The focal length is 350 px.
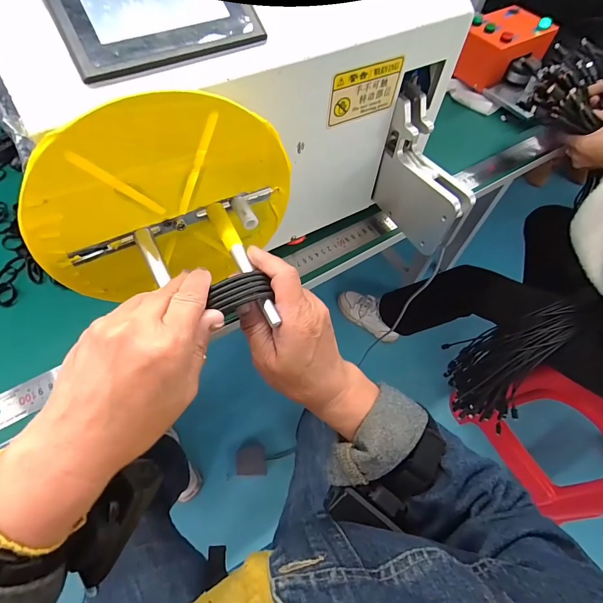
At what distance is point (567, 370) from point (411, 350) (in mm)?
510

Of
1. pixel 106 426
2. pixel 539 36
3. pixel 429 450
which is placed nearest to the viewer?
pixel 106 426

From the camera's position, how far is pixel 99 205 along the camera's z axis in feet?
0.765

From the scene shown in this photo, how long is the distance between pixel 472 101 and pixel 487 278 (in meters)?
0.374

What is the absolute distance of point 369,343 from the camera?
4.198ft

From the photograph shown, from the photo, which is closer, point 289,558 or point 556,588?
point 556,588

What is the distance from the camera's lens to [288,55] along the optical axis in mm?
274

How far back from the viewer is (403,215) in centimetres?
44.9

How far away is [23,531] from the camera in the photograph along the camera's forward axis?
0.163 metres

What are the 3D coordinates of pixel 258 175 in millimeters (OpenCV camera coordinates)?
(-35, -102, 280)

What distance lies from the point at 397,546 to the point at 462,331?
0.894 m

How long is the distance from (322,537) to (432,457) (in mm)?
103

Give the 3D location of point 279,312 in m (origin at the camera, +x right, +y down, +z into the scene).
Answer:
(-0.015, 0.007, 0.237)

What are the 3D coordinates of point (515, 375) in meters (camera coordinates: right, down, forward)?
(0.427, 0.148, 0.703)

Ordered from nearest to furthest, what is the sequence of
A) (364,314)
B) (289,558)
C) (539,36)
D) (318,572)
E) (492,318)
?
(318,572) < (289,558) < (539,36) < (492,318) < (364,314)

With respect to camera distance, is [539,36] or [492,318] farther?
[492,318]

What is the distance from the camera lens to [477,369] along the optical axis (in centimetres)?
77.6

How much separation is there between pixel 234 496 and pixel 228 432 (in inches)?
6.80

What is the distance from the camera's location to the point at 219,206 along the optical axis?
28.1 centimetres

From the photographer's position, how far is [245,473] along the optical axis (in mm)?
1040

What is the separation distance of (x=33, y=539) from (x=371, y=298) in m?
1.131

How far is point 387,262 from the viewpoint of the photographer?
122.9cm

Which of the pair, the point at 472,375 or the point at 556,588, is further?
the point at 472,375
